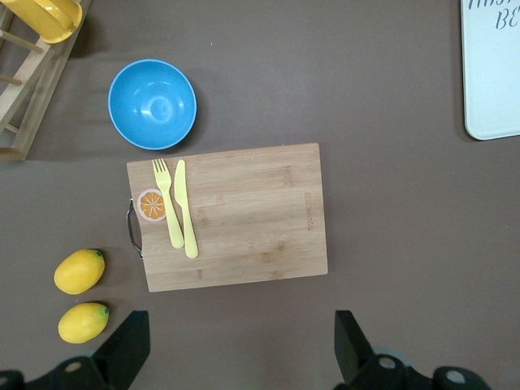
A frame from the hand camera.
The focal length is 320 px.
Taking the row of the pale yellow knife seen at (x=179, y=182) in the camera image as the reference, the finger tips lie below it.
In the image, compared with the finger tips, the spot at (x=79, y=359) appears lower.
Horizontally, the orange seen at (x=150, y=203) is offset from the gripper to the left.
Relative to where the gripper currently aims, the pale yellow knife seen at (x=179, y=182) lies 131 millimeters to the left and 56 millimeters up.
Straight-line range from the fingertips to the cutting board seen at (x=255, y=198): 389 millimeters.
